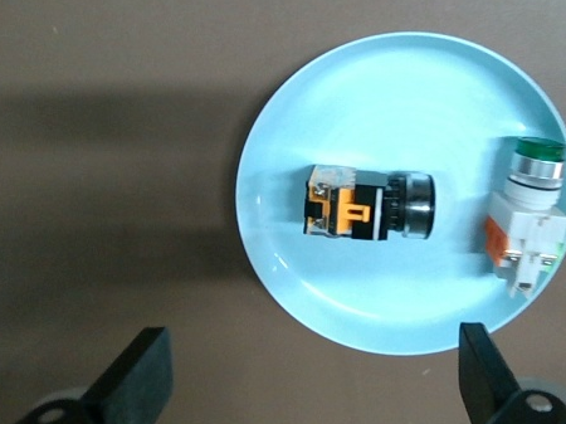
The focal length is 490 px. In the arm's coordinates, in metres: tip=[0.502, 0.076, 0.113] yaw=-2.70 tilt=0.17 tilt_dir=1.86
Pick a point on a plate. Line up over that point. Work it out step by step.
Plate: at (435, 105)
Spot straight below the gripper: (332, 232)
Error right in the picture ≈ 0.056 m
Error up in the picture ≈ 0.059 m
Picture right, in the arm's axes = (cos(yaw), sin(yaw)) = (cos(-2.70), sin(-2.70)) = (-0.904, -0.427)
Picture up, in the arm's axes = (-sin(yaw), cos(yaw)) = (0.427, -0.904)
Move = error right × picture right + error up × picture up = 0.056 × (-0.904, -0.427) + 0.059 × (0.427, -0.904) = (-0.025, -0.077) m
Goal = tip + move = (0.502, 0.076) + (-0.025, -0.077) = (0.477, -0.001) m
Distance to move = √((-0.025)² + (-0.077)²) = 0.081 m
Lined up before moving (within 0.02 m)? 0.081 ≥ 0.02, so no
